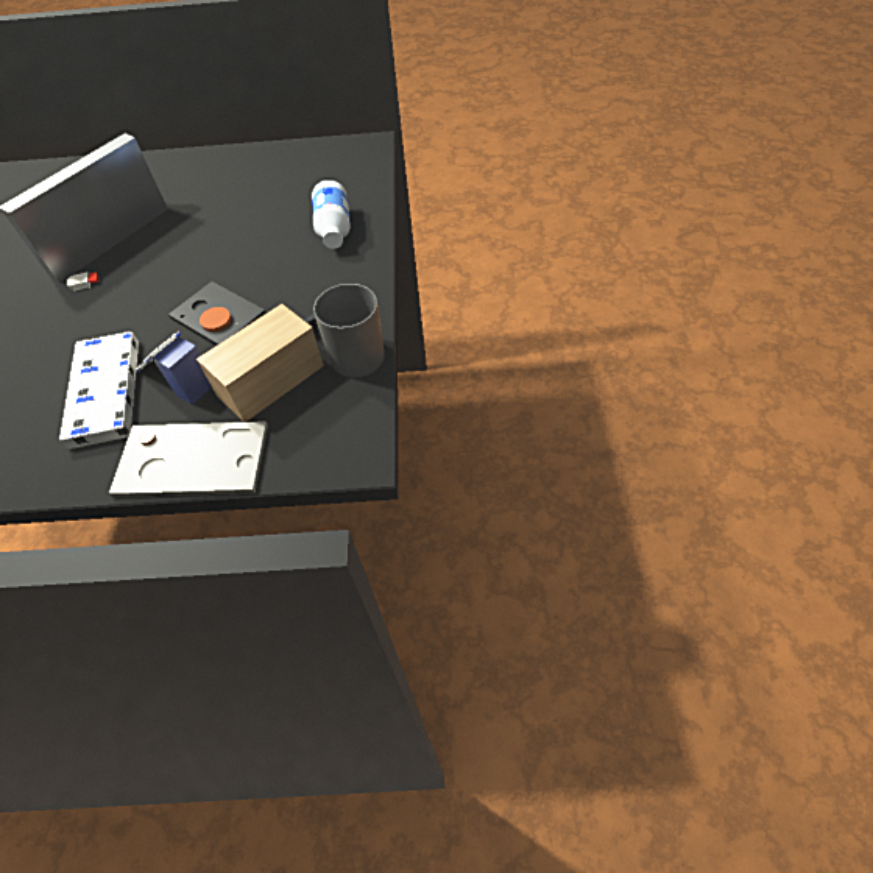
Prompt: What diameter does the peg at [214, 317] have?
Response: 41 mm

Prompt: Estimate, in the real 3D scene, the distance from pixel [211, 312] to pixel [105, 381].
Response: 165 mm

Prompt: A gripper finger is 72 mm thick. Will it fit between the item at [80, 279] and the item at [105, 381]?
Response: Yes

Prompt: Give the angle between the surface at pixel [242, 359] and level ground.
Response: 0 degrees

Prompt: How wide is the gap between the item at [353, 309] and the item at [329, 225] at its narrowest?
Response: 179 mm

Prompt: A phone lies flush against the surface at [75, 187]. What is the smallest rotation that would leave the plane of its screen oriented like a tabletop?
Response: 90 degrees

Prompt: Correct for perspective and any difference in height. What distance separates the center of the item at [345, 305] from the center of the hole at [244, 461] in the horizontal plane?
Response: 204 mm

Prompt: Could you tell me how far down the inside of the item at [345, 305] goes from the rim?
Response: 84 mm

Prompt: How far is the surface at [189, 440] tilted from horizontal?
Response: 0 degrees

